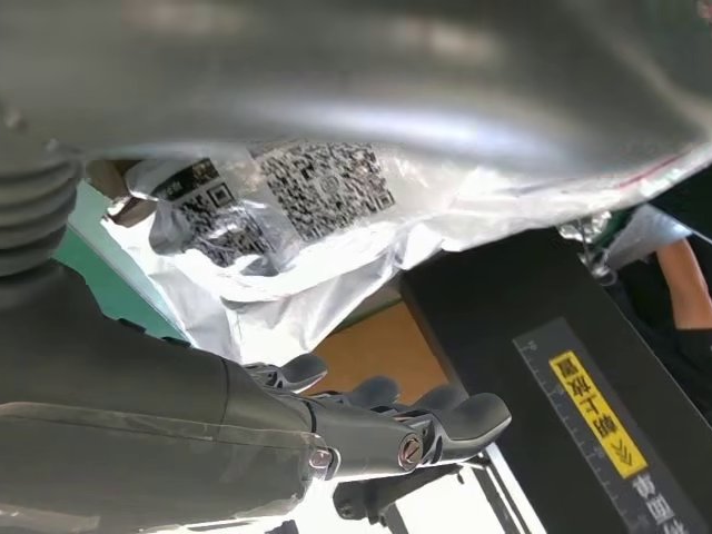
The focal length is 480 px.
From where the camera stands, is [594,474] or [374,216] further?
[594,474]

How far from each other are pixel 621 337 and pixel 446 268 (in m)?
0.149

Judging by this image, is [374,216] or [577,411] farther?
[577,411]

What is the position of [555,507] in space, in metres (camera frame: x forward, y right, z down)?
(0.318, 0.137, 0.165)

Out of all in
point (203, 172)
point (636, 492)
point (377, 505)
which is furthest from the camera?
point (377, 505)

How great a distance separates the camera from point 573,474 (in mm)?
326

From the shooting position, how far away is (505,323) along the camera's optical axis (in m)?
0.381

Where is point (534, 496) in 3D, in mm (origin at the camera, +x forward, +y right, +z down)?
(323, 124, 159)

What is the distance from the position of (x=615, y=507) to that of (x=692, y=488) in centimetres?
5.5

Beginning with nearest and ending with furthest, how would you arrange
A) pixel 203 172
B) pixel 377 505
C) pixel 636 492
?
pixel 203 172
pixel 636 492
pixel 377 505

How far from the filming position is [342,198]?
0.148 m

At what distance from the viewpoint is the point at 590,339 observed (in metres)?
0.368

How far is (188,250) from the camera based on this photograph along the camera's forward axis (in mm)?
150

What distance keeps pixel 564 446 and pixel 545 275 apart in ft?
0.451

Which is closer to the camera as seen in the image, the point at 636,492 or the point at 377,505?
the point at 636,492

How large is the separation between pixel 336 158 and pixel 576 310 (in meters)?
0.309

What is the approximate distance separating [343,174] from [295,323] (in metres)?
0.125

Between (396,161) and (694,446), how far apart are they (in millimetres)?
332

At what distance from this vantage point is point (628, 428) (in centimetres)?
33.5

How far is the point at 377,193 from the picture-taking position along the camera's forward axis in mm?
150

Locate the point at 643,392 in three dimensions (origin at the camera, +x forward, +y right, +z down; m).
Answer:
(0.346, 0.216, 0.094)

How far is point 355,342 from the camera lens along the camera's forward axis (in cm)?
53.8

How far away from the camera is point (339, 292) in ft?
0.805
